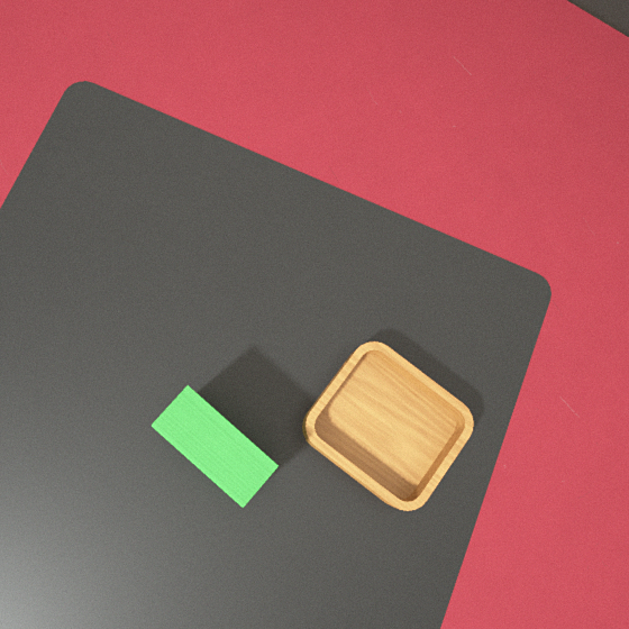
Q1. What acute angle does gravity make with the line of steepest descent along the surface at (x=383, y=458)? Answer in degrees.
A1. 90

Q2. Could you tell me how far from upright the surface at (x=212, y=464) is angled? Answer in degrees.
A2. 90

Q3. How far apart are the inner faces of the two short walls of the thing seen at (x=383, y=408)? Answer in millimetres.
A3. 72

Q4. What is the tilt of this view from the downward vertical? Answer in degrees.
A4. 12

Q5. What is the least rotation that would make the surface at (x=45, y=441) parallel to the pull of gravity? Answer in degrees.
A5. 90

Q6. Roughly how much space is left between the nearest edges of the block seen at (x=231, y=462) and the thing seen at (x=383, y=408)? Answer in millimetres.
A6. 23

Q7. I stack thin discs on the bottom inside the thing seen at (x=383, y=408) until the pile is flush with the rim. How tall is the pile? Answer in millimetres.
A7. 17

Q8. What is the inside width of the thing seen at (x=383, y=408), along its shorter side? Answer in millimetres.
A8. 61

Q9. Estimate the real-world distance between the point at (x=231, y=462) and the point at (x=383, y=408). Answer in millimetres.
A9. 106

